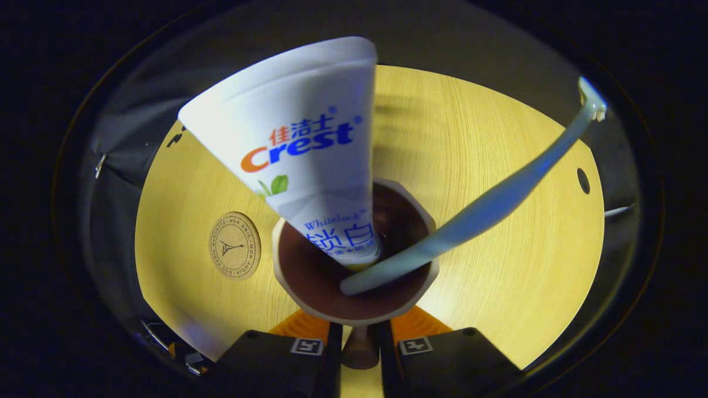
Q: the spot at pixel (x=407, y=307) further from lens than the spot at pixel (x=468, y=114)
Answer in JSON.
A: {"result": false}
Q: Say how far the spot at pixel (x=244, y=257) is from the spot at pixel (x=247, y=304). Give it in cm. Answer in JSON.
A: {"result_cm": 7.3}
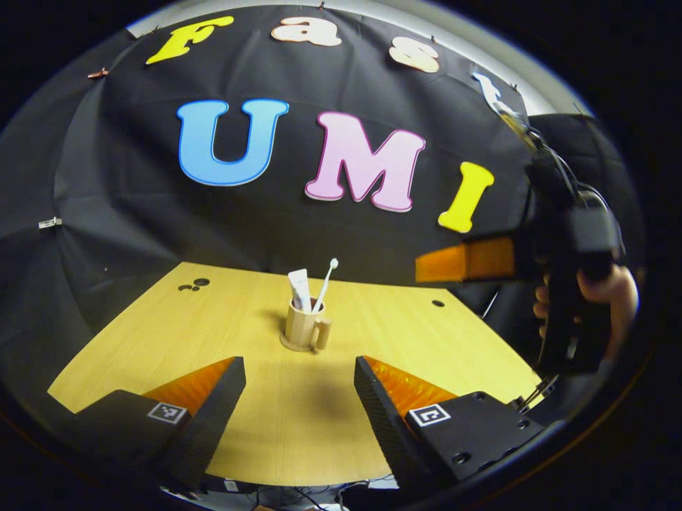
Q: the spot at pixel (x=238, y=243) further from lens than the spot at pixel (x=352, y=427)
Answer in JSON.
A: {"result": true}
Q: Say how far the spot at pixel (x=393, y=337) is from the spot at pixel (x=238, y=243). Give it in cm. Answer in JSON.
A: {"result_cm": 56.9}
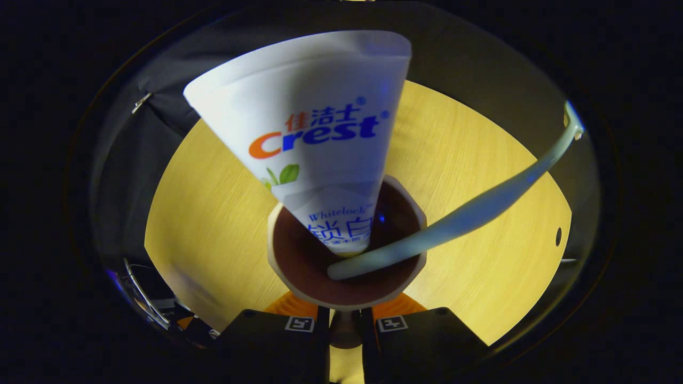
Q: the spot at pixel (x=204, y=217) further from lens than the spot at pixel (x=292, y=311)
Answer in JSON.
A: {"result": true}
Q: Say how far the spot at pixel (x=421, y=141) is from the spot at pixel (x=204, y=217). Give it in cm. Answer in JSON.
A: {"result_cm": 42.2}
